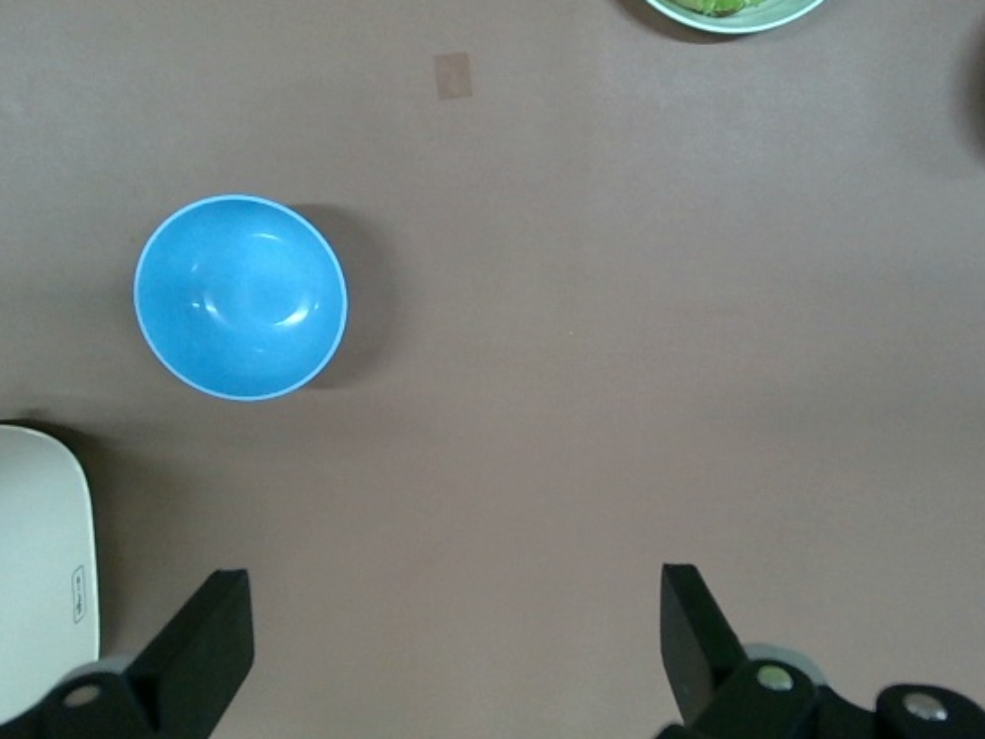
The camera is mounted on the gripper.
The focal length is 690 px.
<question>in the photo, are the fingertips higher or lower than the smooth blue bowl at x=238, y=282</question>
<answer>lower</answer>
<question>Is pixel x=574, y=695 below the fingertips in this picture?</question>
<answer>yes</answer>
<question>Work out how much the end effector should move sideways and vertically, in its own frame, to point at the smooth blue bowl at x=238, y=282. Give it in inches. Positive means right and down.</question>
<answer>-7.0, -2.3</answer>
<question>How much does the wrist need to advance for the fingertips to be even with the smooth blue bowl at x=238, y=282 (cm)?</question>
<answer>32.8</answer>
